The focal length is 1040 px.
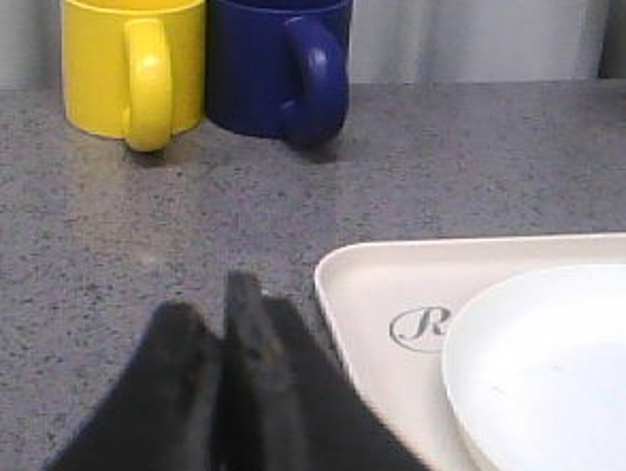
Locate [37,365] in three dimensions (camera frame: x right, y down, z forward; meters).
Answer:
(-0.110, 0.052, 0.417)

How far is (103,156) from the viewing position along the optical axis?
59.1cm

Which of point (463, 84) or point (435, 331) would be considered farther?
point (463, 84)

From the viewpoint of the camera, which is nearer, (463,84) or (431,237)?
(431,237)

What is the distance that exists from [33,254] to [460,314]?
0.662 ft

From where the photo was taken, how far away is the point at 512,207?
56.8 centimetres

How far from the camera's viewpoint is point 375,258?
0.499 m

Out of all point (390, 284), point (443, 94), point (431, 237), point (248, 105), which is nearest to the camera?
point (390, 284)

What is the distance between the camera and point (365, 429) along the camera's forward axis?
91 mm

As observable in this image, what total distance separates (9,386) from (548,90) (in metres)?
0.455

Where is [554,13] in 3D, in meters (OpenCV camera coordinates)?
(0.164, -0.151, 0.718)

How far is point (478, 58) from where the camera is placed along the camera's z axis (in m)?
0.730

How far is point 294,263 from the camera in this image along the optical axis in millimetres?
502

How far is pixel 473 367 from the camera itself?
1.403 feet

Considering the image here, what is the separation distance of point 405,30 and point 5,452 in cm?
44.0

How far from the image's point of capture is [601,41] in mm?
741

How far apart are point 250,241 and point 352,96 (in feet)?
0.704

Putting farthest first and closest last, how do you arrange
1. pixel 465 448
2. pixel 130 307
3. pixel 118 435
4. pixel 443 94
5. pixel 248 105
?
pixel 443 94
pixel 248 105
pixel 130 307
pixel 465 448
pixel 118 435

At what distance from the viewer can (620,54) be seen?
2.487 ft

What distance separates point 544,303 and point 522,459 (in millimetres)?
93

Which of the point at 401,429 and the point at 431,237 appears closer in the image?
the point at 401,429

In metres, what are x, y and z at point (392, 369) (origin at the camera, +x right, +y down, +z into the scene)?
(0.032, 0.053, 0.433)

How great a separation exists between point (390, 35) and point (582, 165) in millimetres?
166
